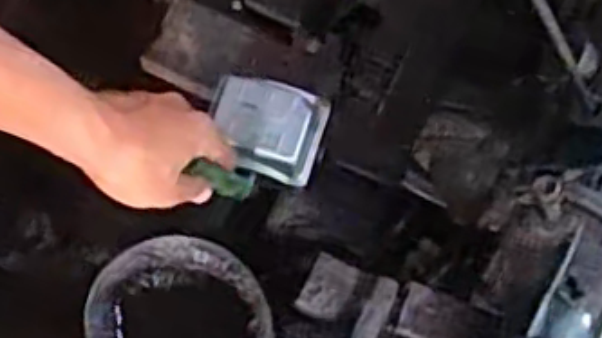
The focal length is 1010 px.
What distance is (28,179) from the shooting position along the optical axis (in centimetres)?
134.0

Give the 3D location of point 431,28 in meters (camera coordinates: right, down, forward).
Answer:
(0.150, -0.165, 1.239)

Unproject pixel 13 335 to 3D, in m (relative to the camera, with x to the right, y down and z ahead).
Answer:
(-0.394, 0.228, 1.337)

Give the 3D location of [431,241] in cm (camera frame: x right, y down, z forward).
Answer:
(9.1, 5.2, 73.5)

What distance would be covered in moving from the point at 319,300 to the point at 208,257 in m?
0.08

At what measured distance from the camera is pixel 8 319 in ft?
4.40

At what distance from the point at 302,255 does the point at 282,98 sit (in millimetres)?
118

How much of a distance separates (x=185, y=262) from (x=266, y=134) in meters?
0.11

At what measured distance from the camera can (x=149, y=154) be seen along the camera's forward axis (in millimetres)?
569

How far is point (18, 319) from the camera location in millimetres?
1343

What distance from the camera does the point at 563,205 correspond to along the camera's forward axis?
61.5 centimetres

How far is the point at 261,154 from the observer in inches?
29.16

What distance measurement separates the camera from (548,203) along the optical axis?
60.7 centimetres

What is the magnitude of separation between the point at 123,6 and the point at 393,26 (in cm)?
43.6

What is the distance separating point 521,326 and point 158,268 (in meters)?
0.25

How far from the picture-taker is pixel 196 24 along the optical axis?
1277 mm

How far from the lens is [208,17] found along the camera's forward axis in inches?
50.27
